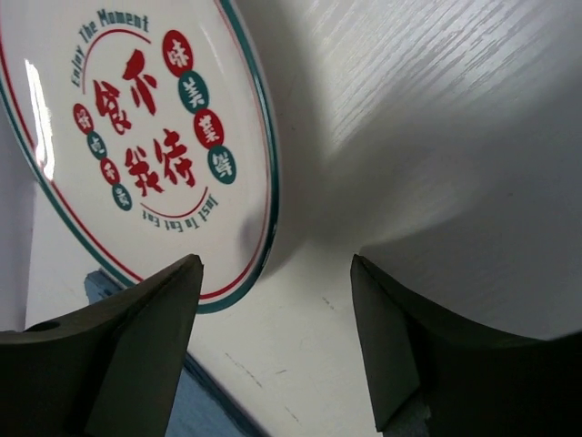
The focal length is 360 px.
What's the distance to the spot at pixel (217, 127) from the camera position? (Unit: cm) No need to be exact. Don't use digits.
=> Fifteen centimetres.
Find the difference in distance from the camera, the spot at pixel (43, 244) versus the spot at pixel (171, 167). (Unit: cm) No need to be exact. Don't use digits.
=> Seventeen centimetres.
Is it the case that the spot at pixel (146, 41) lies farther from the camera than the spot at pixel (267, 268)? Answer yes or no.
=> No.
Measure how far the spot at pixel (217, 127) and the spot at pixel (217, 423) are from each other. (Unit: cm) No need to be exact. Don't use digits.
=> Twenty-five centimetres.
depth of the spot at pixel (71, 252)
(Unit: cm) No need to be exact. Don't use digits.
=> Thirty-two centimetres.
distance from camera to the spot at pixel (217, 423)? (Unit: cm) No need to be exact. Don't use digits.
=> Twenty-nine centimetres.
